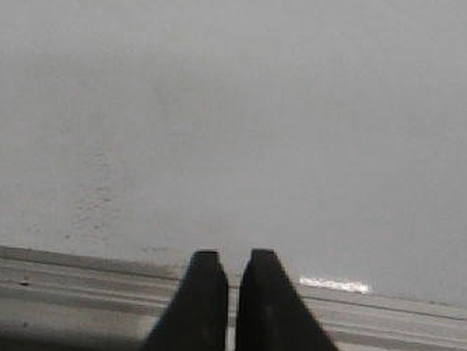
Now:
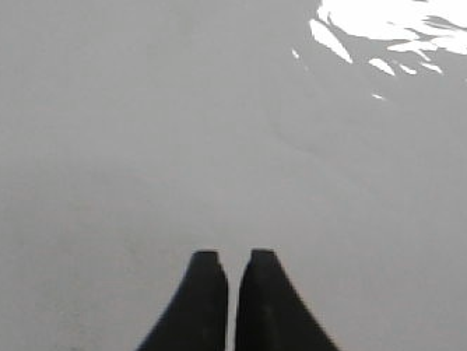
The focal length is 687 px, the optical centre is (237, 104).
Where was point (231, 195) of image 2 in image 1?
[263, 28]
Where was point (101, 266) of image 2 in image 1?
[124, 105]
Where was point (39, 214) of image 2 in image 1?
[55, 52]
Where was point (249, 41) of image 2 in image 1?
out of view
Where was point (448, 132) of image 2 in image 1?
out of view
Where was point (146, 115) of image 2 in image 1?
out of view
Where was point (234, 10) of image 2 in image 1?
out of view
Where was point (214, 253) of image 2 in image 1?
on the gripper
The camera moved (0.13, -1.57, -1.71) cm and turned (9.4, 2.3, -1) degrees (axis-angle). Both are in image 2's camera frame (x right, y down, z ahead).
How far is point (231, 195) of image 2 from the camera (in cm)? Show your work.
In image 1: (263, 28)
Lens distortion: small
Corrected for the turn = (263, 28) rotated by (-9.4, -2.3, 1) degrees = (236, 141)
Disparity in y = 141 - 195 = -54 px
Pixels from centre = 141 - 104 = 37 px
Depth = (focal length * move down - pixels from centre * move ahead) / disparity = (687 * (-1.57) - 37 * (-1.71)) / (-54) = (-1078.59 - (-63.27)) / (-54) = -1015.32 / (-54) = 18.8 cm
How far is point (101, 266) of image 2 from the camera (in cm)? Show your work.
In image 1: (124, 105)
Lens distortion: small
Corrected for the turn = (124, 105) rotated by (-9.4, -2.3, 1) degrees = (93, 217)
Disparity in y = 217 - 266 = -49 px
Pixels from centre = 217 - 104 = 113 px
Depth = (focal length * move down - pixels from centre * move ahead) / disparity = (687 * (-1.57) - 113 * (-1.71)) / (-49) = (-1078.59 - (-193.23)) / (-49) = -885.36 / (-49) = 18.1 cm
